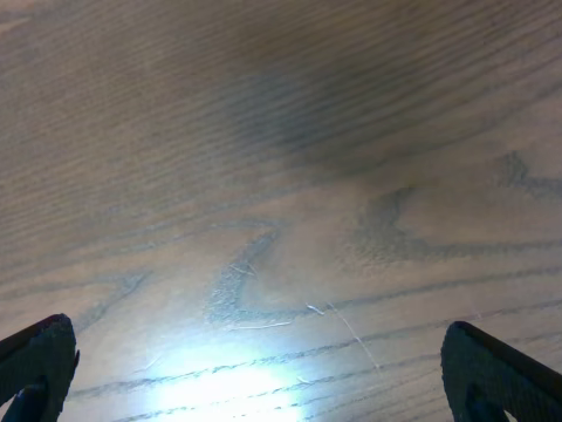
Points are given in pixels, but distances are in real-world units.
### Give me the direct distance from point (413, 58) to point (443, 318).
That's roughly 14.4cm.

### Checking: how far is point (549, 254) from point (205, 351)?
The distance is about 19.4cm.

### What distance is point (507, 315) from the camera at?
The camera is 20.9cm from point (507, 315).

### How far is point (117, 108) located from point (507, 315)?
Around 25.1cm, point to point.

### How far is point (205, 351) from me, looking through this camera?
Estimated at 21.8cm.

### From the camera's point of view, is point (413, 58) more than 10cm away? Yes or no?
Yes.

### Checking: how far is point (117, 108) from my camera right now?
That's 22.7cm.

